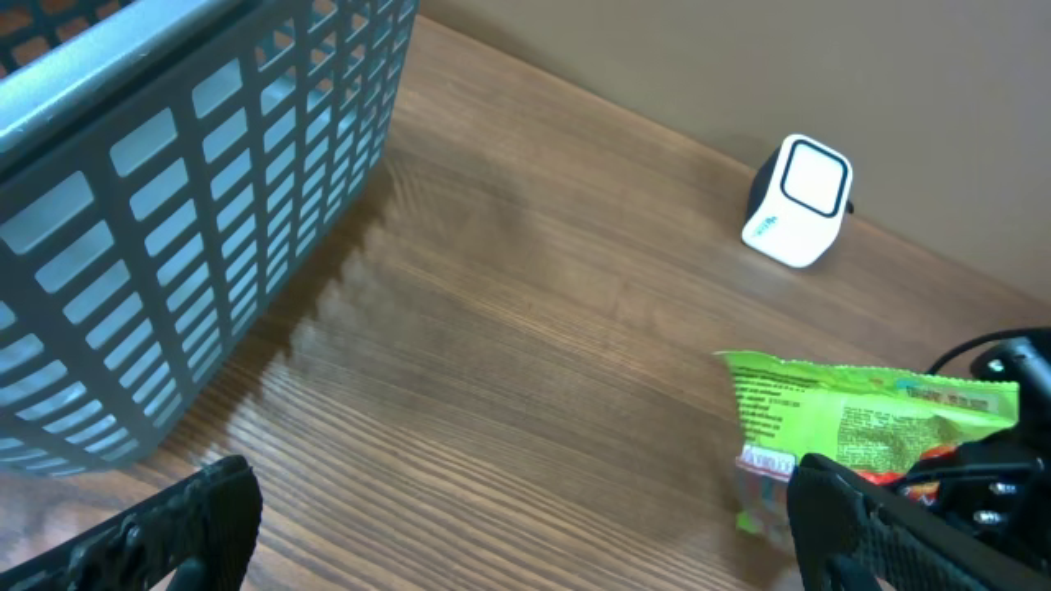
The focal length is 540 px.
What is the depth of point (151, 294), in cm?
22.5
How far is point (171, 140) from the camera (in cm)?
18.3
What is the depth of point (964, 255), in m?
0.71
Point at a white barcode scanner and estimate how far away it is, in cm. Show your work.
Position in the image: (800, 186)
Opposite edges: (771, 256), (826, 146)
Size in the image = √((826 - 771)² + (256 - 146)²) = 123 px
True size ≈ 13.9 cm
Distance from the camera = focal length × true size / size in the image = 540 × 13.9 / 123 = 61.0 cm
